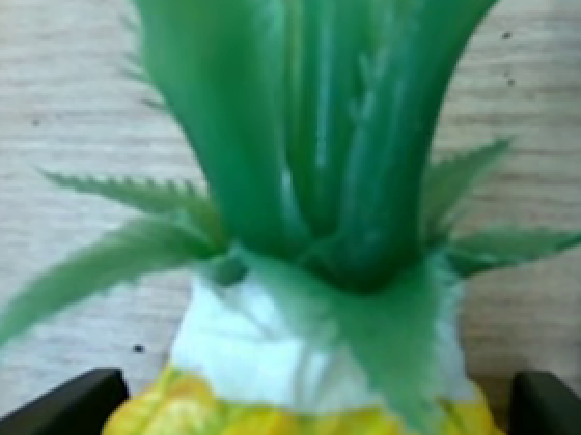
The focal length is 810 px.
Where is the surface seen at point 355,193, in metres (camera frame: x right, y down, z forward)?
(0.007, -0.003, 0.084)

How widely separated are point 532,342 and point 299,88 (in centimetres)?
6.2

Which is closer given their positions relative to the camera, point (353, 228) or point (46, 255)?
point (353, 228)

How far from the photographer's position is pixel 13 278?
141 mm

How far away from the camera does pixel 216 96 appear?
80 mm

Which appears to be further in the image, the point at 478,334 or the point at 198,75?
the point at 478,334

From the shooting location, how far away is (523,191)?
0.399 ft

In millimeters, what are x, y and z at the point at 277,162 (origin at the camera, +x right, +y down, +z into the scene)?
(-1, -6, 83)

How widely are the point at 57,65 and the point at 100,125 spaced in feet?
0.04

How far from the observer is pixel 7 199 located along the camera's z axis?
0.14 meters

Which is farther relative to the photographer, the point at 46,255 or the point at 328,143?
the point at 46,255

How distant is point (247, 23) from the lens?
0.08 meters

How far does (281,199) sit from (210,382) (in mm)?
20

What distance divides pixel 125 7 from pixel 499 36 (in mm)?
62

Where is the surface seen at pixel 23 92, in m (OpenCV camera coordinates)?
(-0.044, -0.021, 0.142)

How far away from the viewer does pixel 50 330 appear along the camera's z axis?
0.14 m

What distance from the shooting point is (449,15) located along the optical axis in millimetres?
76

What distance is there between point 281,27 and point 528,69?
2.22 inches

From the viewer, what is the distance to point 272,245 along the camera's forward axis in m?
0.09

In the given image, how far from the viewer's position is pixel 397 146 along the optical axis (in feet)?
0.27
